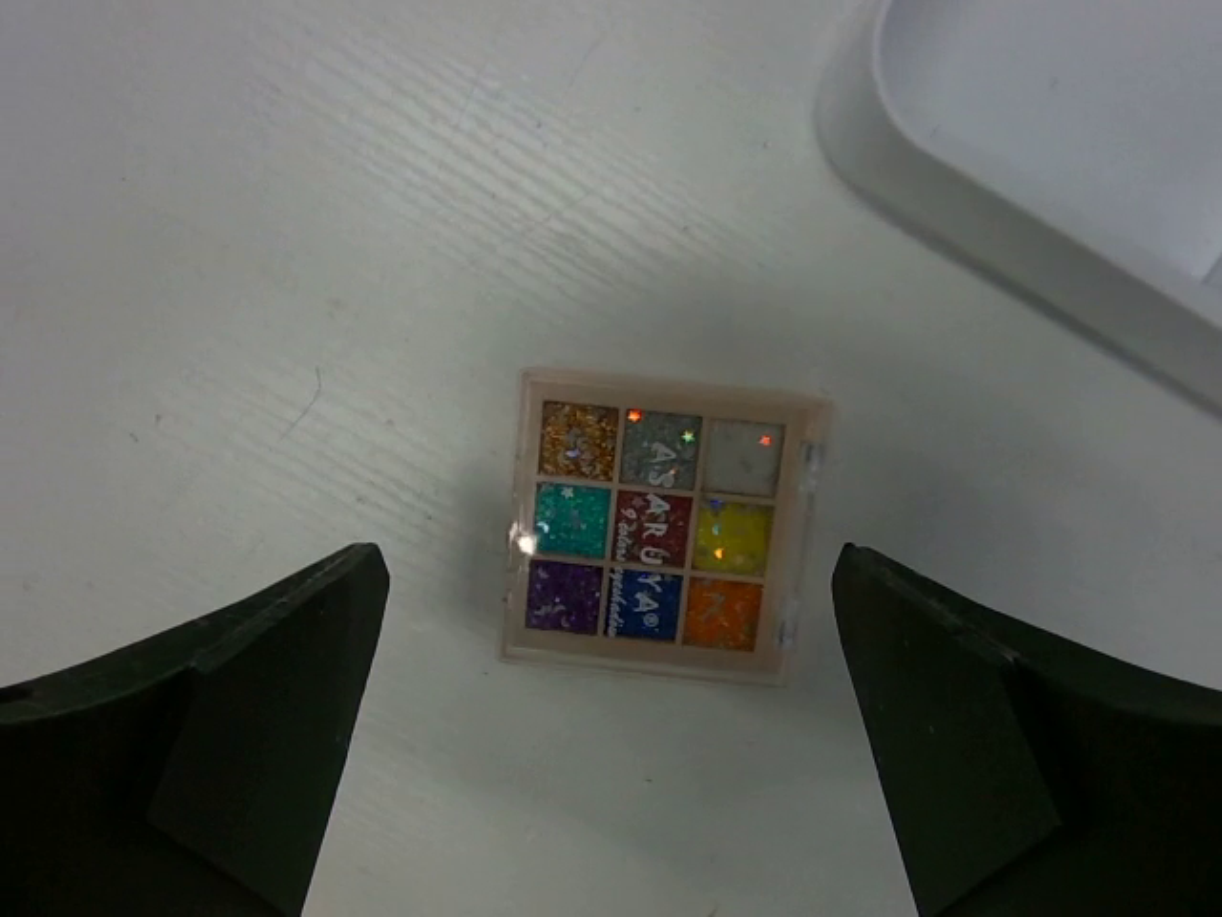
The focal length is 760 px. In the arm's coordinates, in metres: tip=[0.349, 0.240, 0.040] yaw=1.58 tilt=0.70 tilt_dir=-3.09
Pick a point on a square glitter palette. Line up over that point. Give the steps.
Square glitter palette: pixel (667, 526)
Where the gripper would land: (611, 524)
Error right in the image: about 0.013 m
Error up in the image: about -0.001 m
Image right, in the arm's axes = (cos(yaw), sin(yaw)) = (cos(1.58), sin(1.58)) = (-0.009, 1.000)
Image up, in the arm's axes = (-sin(yaw), cos(yaw)) = (-1.000, -0.009)
Move = error right * image right + error up * image up = 0.013 * (-0.009, 1.000) + (-0.001) * (-1.000, -0.009) = (0.001, 0.013) m
New position = tip + move = (0.349, 0.240) + (0.001, 0.013) = (0.350, 0.253) m
Distance to move = sqrt(0.001^2 + 0.013^2) = 0.013 m
Lined up before the move (within 0.02 m)? 0.013 < 0.02, so yes
